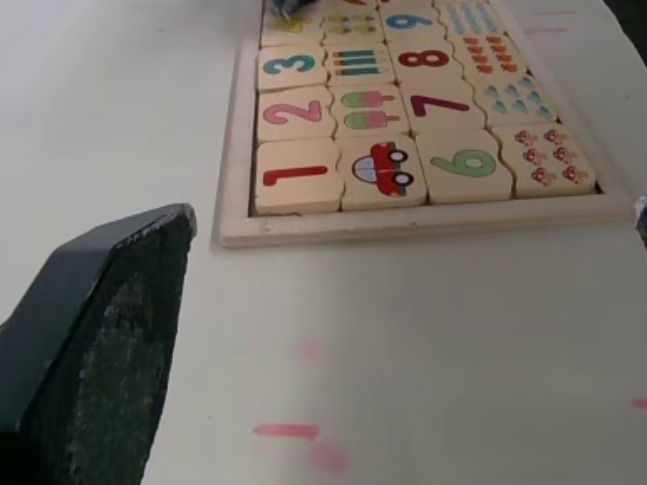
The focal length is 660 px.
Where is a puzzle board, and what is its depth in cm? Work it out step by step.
Location: (398, 111)
Opposite edges: (228, 118), (564, 96)
Span in the image = sqrt((564 - 228)**2 + (118 - 96)**2) = 337 px
Actual span ~ 13.2 cm
Depth = focal length * actual span / span in the image = 660 * 13.2 / 337 = 25.9 cm
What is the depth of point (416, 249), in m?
0.20
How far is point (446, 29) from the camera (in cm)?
30.4
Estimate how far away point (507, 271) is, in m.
0.19
